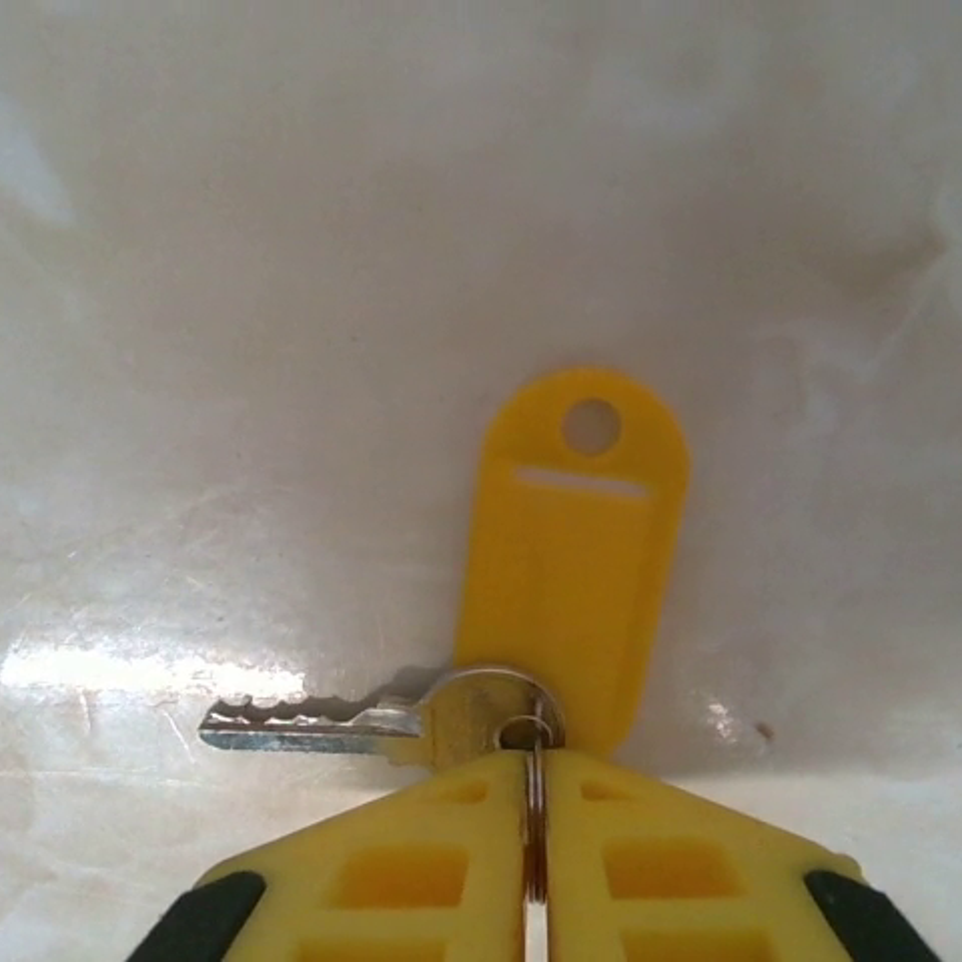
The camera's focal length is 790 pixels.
If the picture stays fixed, which way must the frame move to put the keys at (323, 722) in the centre, left or right? left
Cutting the photo along a vertical line between the yellow tag at (574, 532) and the keys at (323, 722), which half, right or left, would the yellow tag at (574, 532) end up in? right
Would the yellow tag at (574, 532) have a bigger row number than the keys at (323, 722) in an image array where row 0 is the top? no
